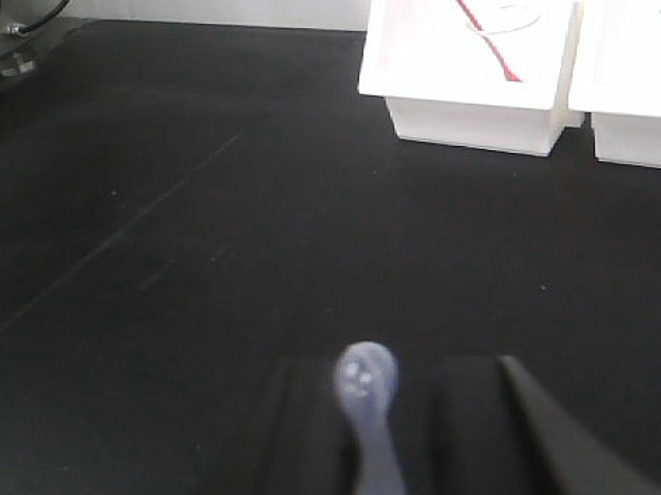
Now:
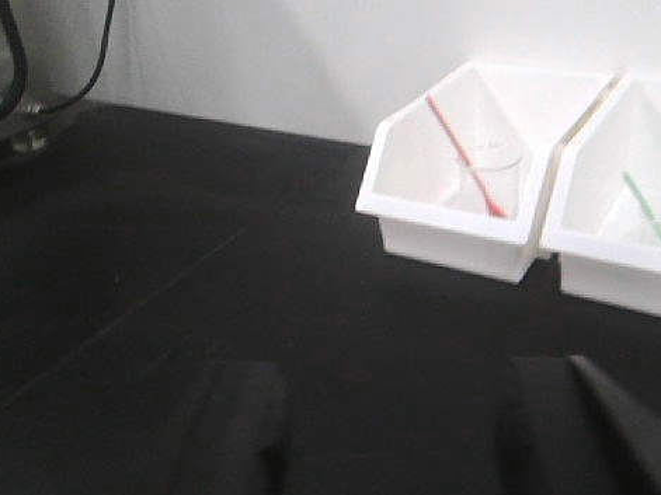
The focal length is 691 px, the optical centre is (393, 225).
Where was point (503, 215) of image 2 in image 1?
[523, 80]
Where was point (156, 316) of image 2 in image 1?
[157, 230]
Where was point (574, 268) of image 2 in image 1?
[610, 130]
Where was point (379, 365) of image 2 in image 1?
[398, 258]
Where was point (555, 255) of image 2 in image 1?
[586, 118]
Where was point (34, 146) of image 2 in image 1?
[22, 69]
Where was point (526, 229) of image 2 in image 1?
[551, 92]
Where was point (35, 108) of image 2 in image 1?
[15, 28]
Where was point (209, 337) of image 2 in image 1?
[214, 246]
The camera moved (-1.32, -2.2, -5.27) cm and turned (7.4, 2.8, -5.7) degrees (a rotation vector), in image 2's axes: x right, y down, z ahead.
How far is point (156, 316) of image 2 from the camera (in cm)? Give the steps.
In image 1: (157, 230)
Lens distortion: small
With the camera's turn undone = (157, 230) rotated by (-7.4, -2.8, 5.7) degrees = (113, 295)
Disparity in x = 113 − 156 = -43 px
Pixels from centre = 113 − 393 = -280 px
Depth = (focal length × move right − pixels from centre × move ahead) / disparity = (691 × (-1.32) − (-280) × (-5.27)) / (-43) = (-912.12 − 1475.6) / (-43) = -2387.72 / (-43) = 55.5 cm
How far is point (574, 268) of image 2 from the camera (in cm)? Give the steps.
In image 1: (610, 130)
Lens distortion: small
With the camera's turn undone = (610, 130) rotated by (-7.4, -2.8, 5.7) degrees = (576, 240)
Disparity in y = 240 − 268 = -28 px
Pixels from centre = 240 − 225 = 15 px
Depth = (focal length × move down − pixels from centre × move ahead) / disparity = (691 × (-2.2) − 15 × (-5.27)) / (-28) = (-1520.2 − (-79.05)) / (-28) = -1441.15 / (-28) = 51.5 cm
